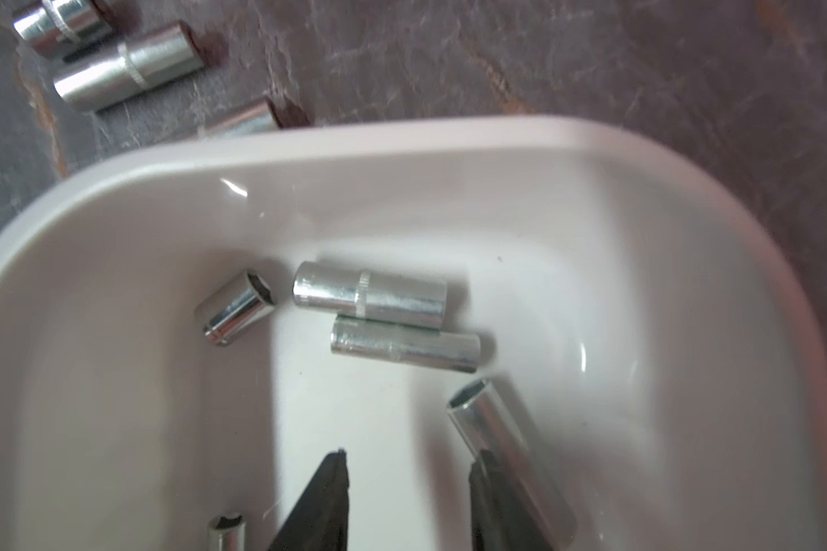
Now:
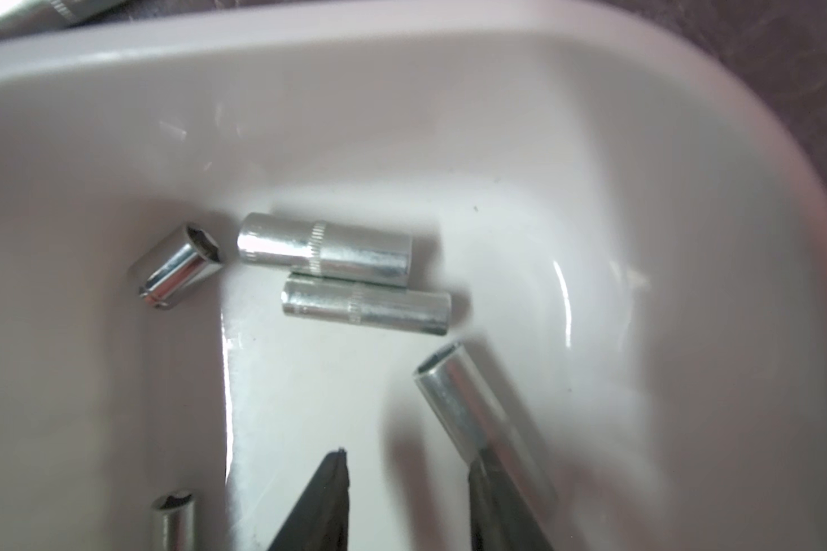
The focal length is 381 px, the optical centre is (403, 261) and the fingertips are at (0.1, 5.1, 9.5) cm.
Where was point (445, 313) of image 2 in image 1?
[475, 354]
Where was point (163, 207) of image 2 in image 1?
[225, 255]
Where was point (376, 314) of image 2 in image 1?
[414, 354]
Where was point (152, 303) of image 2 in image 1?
[214, 341]
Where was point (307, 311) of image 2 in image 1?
[353, 350]
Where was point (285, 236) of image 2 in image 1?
[336, 284]
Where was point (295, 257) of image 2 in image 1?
[343, 302]
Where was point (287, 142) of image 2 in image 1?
[341, 204]
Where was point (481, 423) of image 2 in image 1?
[508, 454]
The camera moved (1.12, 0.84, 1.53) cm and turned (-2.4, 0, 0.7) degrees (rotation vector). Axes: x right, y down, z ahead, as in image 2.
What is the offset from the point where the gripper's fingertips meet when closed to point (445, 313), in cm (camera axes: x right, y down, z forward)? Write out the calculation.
Same point in image 1: (475, 354)
Lens distortion: small
Without the rotation = (475, 354) rotated by (2.4, 0, -0.7) degrees = (475, 336)
Disparity in x = 475 - 445 = 30 px
Pixels from centre = 475 - 403 = 72 px
Depth = (focal length * move right - pixels from centre * move ahead) / disparity = (381 * 1.12 - 72 * 1.53) / 30 = (426.72 - 110.16) / 30 = 316.56 / 30 = 10.6 cm
Right of the camera = (x - centre x) * depth / focal length = (445 - 403) * 10.6 / 381 = 1.2 cm
Down from the camera = (y - centre y) * depth / focal length = (313 - 261) * 10.6 / 381 = 1.4 cm
From the fingertips = (right, down, depth) - fingertips = (1.2, 1.4, 10.6) - (0.1, 5.1, 9.5) = (1.1, -3.7, 1.1) cm
Would closing now pinch that exact spot? no
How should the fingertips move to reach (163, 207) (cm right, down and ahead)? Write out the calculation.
Same point in image 1: (225, 255)
Lens distortion: small
Without the rotation = (225, 255) rotated by (2.4, 0, -0.7) degrees = (225, 241)
Disparity in x = 225 - 163 = 62 px
Pixels from centre = 225 - 403 = -178 px
Depth = (focal length * move right - pixels from centre * move ahead) / disparity = (381 * 1.12 - (-178) * 1.53) / 62 = (426.72 - (-272.34)) / 62 = 699.06 / 62 = 11.3 cm
Right of the camera = (x - centre x) * depth / focal length = (163 - 403) * 11.3 / 381 = -7.1 cm
Down from the camera = (y - centre y) * depth / focal length = (207 - 261) * 11.3 / 381 = -1.6 cm
From the fingertips = (right, down, depth) - fingertips = (-7.1, -1.6, 11.3) - (0.1, 5.1, 9.5) = (-7.2, -6.7, 1.8) cm
Would closing now pinch that exact spot? no
